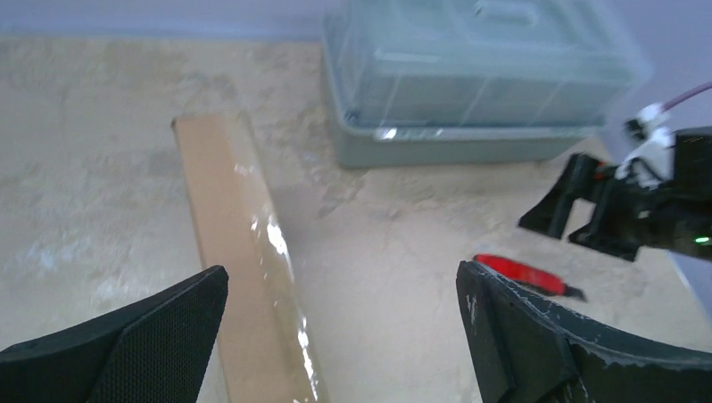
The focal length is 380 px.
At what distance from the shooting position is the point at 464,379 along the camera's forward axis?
45.8cm

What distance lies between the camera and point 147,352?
0.289ft

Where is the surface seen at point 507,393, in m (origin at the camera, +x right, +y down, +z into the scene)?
(0.041, 0.052, 0.100)

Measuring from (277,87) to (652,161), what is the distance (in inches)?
19.97

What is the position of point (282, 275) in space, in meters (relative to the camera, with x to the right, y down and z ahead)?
(-0.054, 0.054, 0.283)

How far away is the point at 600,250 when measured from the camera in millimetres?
420

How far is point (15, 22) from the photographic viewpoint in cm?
56.0

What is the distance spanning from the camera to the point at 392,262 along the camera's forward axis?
51.1 centimetres

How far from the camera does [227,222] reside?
0.295 meters

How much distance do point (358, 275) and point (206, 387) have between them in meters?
0.209

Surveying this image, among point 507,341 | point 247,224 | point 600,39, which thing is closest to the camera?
point 507,341

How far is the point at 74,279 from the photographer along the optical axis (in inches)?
16.49

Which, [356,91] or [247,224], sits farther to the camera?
[356,91]

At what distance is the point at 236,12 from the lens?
63.1 centimetres

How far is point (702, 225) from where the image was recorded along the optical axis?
0.320 meters

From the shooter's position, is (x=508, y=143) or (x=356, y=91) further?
(x=508, y=143)

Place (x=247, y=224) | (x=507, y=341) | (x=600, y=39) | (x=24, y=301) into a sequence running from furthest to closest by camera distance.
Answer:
(x=600, y=39) > (x=24, y=301) > (x=247, y=224) > (x=507, y=341)

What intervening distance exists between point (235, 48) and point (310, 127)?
0.192 m

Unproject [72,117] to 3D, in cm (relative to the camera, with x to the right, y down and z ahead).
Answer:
(-37.0, -11.0, 50.8)

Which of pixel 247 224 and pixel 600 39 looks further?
pixel 600 39

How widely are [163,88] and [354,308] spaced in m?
0.415

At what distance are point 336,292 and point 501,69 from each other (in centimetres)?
32.8

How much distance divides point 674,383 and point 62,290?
51.2cm
